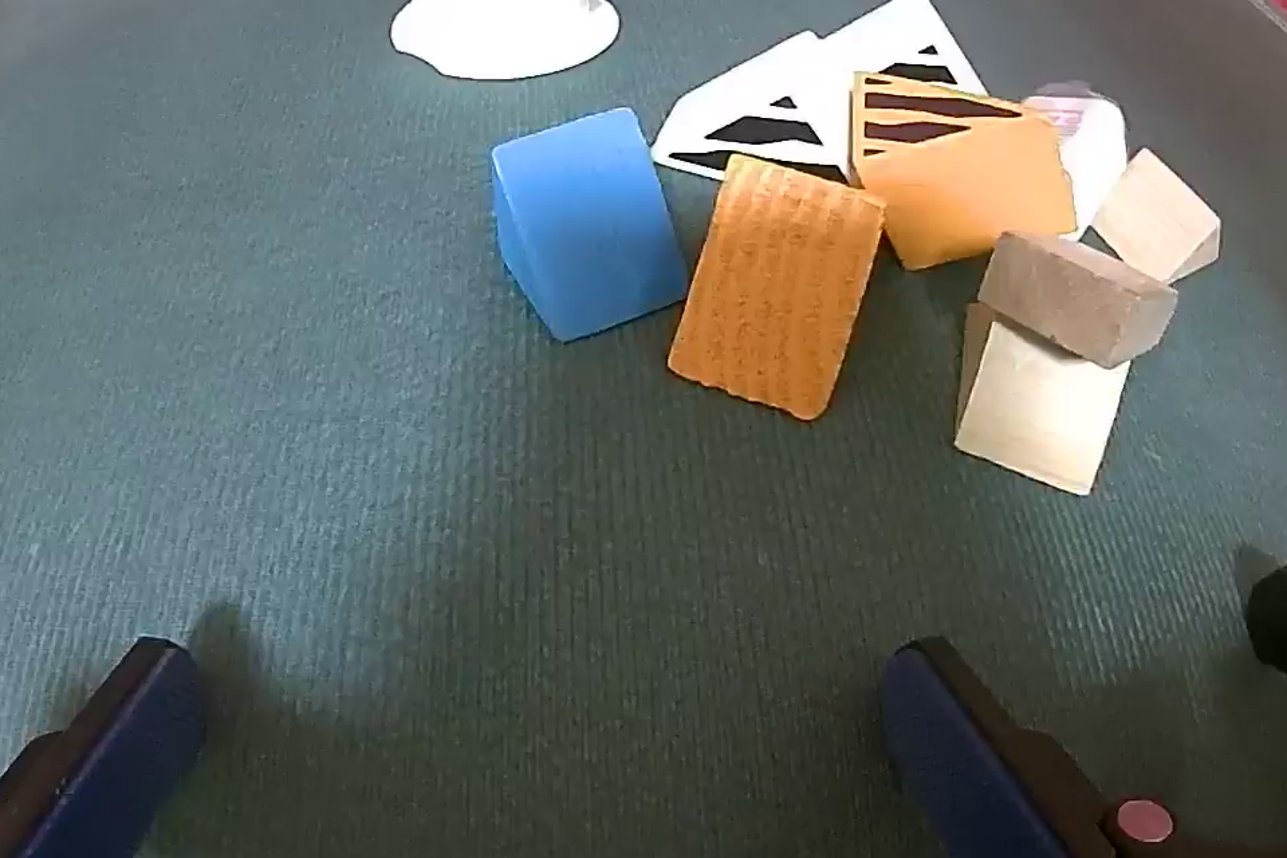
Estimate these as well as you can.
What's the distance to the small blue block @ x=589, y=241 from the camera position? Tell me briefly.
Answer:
Close to 145 mm.
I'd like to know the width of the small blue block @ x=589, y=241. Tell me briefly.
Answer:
31 mm or so.
